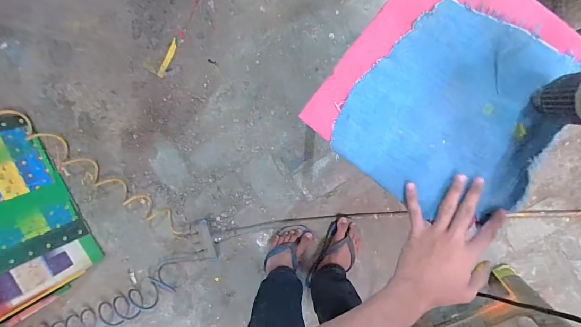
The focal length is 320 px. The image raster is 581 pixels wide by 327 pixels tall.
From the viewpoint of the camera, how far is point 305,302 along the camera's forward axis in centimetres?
93.4

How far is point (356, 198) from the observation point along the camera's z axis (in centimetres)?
92.3

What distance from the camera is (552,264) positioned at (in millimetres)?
931

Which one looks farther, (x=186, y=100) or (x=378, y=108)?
(x=186, y=100)

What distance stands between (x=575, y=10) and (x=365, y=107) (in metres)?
0.862

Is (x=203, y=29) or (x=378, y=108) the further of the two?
(x=203, y=29)

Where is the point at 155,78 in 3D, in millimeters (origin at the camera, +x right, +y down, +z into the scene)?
(-402, -254, 943)

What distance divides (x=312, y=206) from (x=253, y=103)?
34.5 centimetres

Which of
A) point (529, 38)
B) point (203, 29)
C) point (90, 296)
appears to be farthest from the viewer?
point (90, 296)

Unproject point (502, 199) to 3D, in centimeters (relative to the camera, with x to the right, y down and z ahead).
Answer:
(27.7, 4.7, 41.3)

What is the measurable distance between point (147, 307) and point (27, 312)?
30.4 centimetres

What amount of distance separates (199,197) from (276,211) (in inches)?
9.26

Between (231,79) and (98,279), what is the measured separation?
2.449 feet

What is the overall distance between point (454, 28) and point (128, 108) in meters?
0.893

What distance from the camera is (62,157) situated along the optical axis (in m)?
0.966

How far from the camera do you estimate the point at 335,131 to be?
1.384ft

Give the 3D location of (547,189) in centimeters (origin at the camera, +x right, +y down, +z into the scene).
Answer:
(73.4, 7.4, 90.6)

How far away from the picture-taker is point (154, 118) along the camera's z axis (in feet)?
3.150

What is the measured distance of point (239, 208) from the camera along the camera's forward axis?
3.115ft

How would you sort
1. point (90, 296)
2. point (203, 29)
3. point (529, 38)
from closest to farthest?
point (529, 38), point (203, 29), point (90, 296)

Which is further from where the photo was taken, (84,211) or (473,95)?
(84,211)

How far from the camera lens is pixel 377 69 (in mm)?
408

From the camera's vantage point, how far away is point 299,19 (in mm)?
886
